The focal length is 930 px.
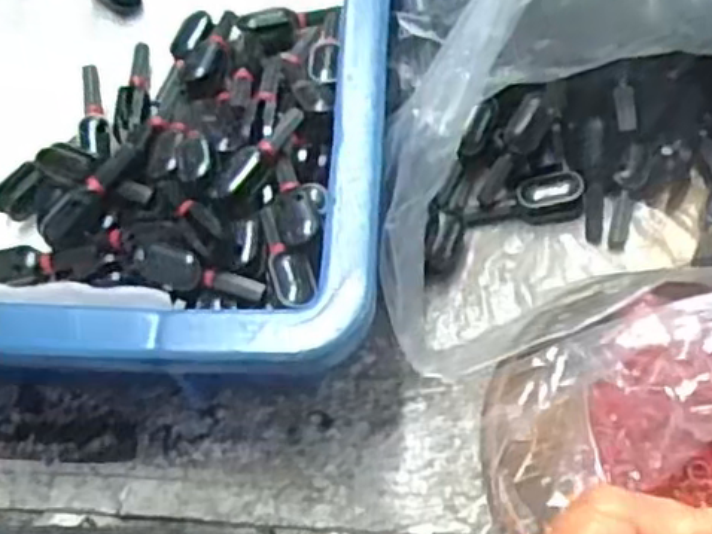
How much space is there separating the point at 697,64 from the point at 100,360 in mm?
224

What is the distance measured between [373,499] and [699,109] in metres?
0.177

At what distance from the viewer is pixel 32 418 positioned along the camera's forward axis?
31.7 cm

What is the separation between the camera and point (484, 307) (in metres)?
0.322

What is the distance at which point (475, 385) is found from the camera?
308mm

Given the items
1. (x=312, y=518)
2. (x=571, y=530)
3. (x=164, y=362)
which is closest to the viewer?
(x=571, y=530)

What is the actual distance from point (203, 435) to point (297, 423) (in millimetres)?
31

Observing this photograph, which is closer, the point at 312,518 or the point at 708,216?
the point at 312,518

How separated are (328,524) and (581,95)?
173 millimetres

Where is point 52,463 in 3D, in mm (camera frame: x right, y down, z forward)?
(-100, 65, 310)

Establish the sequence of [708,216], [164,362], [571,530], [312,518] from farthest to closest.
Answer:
[708,216], [312,518], [164,362], [571,530]

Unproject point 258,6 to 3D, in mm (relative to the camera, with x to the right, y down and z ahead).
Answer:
(-39, -104, 381)

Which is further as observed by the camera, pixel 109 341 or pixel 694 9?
pixel 694 9

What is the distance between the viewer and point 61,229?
1.042ft

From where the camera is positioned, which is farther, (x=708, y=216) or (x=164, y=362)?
(x=708, y=216)

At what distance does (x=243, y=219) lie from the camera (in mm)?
312

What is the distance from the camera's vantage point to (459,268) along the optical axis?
0.330 metres

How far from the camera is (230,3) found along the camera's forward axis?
0.383 meters

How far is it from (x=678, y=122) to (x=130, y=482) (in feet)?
0.735

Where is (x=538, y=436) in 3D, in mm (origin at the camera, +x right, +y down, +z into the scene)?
(55, 51, 276)

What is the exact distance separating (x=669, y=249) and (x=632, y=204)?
21mm

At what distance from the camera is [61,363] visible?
25.1 centimetres

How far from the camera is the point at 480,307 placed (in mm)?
322
